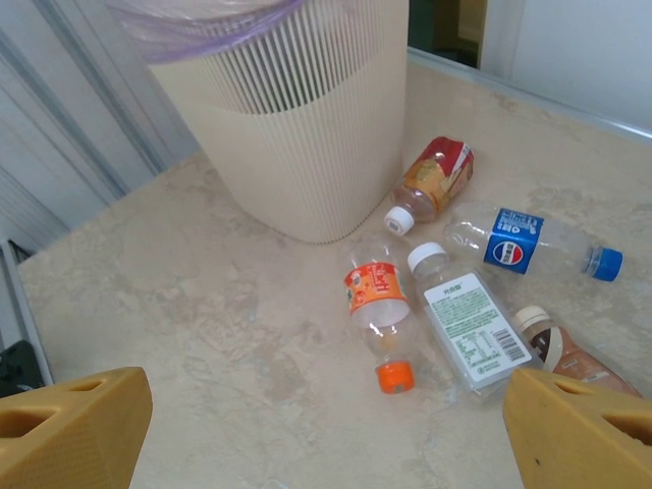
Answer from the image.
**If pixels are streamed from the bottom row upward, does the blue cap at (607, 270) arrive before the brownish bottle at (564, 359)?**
No

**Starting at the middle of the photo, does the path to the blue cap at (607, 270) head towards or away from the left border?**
Away from

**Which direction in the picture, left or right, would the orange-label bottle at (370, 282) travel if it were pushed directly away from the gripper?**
Right

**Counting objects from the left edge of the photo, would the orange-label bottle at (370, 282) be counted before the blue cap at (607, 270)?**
Yes

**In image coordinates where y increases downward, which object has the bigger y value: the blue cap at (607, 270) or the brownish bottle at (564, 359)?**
The brownish bottle

